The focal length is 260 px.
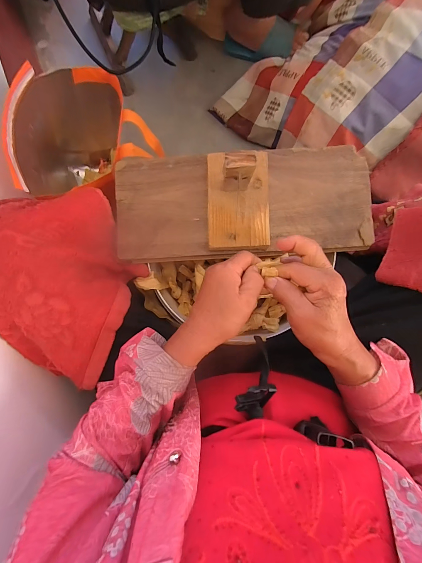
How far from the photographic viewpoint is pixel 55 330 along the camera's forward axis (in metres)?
0.312

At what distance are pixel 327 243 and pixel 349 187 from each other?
9.2 centimetres

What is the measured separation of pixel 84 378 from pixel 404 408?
386mm

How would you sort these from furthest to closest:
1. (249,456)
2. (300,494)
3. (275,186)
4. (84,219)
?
(275,186) > (84,219) > (249,456) > (300,494)

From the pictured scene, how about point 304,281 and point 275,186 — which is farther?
point 275,186

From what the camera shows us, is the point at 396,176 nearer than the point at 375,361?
No

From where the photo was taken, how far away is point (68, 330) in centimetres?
31.7

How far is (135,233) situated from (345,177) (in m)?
0.336

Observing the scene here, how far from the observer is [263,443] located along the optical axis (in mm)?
242

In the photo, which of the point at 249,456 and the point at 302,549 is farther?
the point at 249,456

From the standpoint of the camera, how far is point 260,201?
376mm

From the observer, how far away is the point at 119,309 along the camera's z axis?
1.138 feet

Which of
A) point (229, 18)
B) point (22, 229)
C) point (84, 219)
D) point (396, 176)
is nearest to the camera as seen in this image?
point (22, 229)

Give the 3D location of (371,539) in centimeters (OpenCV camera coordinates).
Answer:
(11.1, 17.9, 17.7)

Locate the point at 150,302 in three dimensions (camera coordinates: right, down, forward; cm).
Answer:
(-11.0, 3.7, 46.3)

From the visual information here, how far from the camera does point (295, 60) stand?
592 millimetres

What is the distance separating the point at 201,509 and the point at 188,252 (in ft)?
0.978

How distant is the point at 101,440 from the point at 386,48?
31.47 inches

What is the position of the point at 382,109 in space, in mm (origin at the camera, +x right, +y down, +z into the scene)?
(347, -347, 519)

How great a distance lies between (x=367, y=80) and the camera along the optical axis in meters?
0.510

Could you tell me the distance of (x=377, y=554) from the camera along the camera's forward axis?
17.1 centimetres

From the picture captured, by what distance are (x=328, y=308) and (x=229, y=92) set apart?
711 mm

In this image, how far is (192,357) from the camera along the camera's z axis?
274mm
